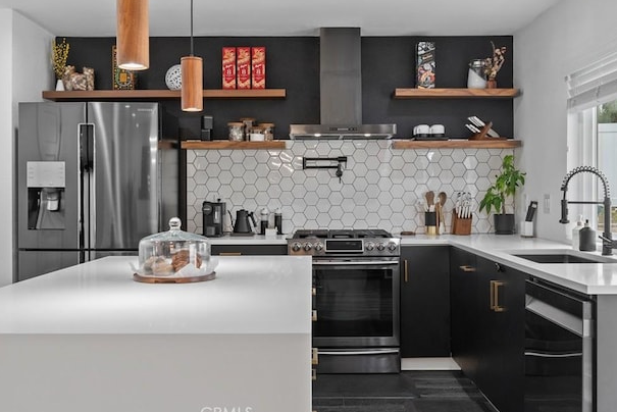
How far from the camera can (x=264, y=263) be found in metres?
2.67

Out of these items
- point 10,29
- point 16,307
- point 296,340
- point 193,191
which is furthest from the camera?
point 193,191

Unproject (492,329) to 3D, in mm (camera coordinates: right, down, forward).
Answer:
(1017, 687, 3268)

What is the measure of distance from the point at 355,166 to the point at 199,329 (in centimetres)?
350

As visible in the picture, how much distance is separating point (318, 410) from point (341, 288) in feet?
3.11

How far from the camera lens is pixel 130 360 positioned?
1.36m

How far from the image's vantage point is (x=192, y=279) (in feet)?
7.04

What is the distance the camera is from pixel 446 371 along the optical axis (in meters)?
4.24

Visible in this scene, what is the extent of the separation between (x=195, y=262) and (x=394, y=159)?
2881 mm

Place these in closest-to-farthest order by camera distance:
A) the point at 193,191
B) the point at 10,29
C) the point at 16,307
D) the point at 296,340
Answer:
the point at 296,340 < the point at 16,307 < the point at 10,29 < the point at 193,191

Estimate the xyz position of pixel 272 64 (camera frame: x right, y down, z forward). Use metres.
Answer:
(-0.29, -1.15, 4.77)

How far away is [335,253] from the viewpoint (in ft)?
13.5

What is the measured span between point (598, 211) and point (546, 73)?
3.50 ft

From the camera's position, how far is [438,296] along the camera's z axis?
4187 millimetres

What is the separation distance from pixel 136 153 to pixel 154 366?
2.94 metres

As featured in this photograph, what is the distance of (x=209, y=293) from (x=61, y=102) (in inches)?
126

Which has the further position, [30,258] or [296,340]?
[30,258]

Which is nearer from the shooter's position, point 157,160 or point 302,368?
point 302,368

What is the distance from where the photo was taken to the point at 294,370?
1358 mm

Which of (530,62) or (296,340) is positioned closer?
(296,340)

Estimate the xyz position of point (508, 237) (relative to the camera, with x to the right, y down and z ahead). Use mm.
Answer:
(1478, 230, 4361)

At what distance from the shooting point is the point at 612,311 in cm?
206

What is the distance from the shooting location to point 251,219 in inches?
185
